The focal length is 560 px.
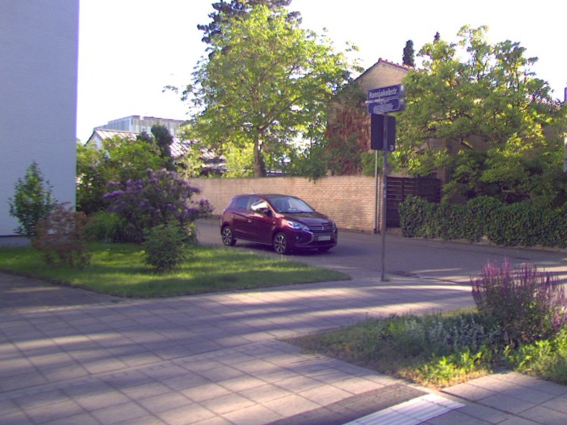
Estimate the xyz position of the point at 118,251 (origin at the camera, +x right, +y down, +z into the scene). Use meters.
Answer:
(-2.99, 0.68, 10.62)

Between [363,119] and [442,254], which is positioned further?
[363,119]

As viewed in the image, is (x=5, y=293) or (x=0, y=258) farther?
(x=0, y=258)

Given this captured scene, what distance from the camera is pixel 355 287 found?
864cm

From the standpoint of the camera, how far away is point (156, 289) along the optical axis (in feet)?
25.5

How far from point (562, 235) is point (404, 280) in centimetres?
786

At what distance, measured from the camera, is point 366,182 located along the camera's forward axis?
2117 cm

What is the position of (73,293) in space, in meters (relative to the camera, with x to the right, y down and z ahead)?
(-2.73, 1.01, 7.66)

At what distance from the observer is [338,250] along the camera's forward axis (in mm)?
15198

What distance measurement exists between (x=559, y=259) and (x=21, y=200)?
41.2ft

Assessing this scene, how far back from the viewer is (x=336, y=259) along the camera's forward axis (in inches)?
526

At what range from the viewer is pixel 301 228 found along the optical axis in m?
14.0

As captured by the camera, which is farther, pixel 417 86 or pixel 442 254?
pixel 417 86

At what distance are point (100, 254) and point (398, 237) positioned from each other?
11.6m

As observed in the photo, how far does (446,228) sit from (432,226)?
579 mm

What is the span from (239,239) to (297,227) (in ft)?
6.88

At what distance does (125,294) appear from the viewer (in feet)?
24.6

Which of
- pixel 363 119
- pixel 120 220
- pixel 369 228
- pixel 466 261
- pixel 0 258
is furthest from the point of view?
pixel 363 119

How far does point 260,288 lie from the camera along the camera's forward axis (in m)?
8.36

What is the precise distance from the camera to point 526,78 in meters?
18.4

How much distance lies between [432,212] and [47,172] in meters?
12.1

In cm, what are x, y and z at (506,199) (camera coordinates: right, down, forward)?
(770, -41, 1879)

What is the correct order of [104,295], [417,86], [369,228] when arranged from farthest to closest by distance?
[369,228] → [417,86] → [104,295]
